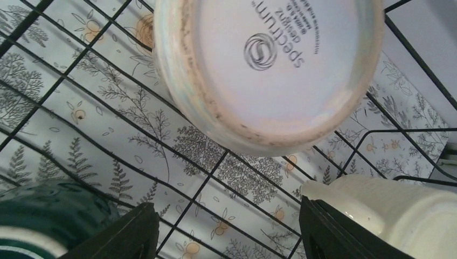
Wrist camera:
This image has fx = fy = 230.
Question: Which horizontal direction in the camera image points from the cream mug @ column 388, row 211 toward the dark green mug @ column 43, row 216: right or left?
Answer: left

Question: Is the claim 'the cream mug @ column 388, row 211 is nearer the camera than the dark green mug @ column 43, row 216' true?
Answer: no

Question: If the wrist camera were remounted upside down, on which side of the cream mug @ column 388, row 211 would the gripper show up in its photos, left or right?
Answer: right

